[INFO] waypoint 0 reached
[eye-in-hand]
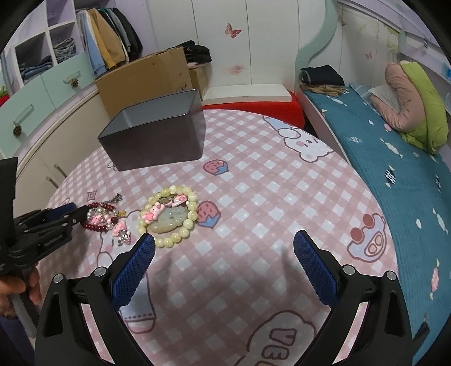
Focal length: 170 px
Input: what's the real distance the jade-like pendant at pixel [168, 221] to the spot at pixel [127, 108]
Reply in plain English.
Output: The straight-line distance between the jade-like pendant at pixel [168, 221] and the spot at pixel [127, 108] is 22.4 cm.
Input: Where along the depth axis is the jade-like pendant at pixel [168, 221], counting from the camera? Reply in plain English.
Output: From the viewpoint of this photo, the jade-like pendant at pixel [168, 221] is 16.7 cm away.
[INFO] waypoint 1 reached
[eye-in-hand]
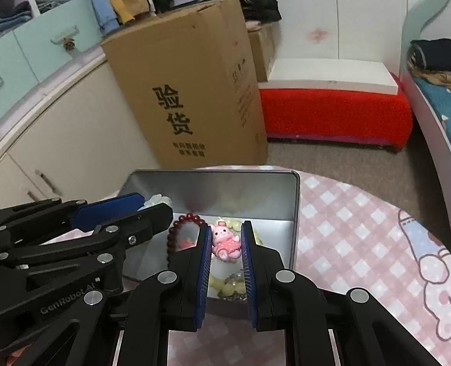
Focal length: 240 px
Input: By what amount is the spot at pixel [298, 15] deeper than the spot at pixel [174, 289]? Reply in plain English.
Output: Relative to the spot at pixel [174, 289], the spot at pixel [298, 15] is further back by 93.5 cm.
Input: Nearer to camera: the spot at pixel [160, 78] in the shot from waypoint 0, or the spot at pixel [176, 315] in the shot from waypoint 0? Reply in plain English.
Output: Measured from the camera, the closer of the spot at pixel [160, 78] in the shot from waypoint 0 and the spot at pixel [176, 315] in the shot from waypoint 0 is the spot at pixel [176, 315] in the shot from waypoint 0.
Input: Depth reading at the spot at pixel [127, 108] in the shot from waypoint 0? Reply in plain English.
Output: The spot at pixel [127, 108] in the shot from waypoint 0 appears at a camera distance of 25.1 cm.
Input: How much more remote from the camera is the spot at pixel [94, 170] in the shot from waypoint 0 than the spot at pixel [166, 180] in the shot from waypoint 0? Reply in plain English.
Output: Along the optical axis, the spot at pixel [94, 170] in the shot from waypoint 0 lies beyond the spot at pixel [166, 180] in the shot from waypoint 0 by 4.9 cm.
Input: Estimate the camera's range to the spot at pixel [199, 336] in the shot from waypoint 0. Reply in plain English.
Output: The distance from the camera to the spot at pixel [199, 336] in the shot from waypoint 0 comes out to 10.1 cm.
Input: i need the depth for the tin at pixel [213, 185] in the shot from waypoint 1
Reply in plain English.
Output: Measured from the camera, the tin at pixel [213, 185] in the shot from waypoint 1 is 19.3 cm away.
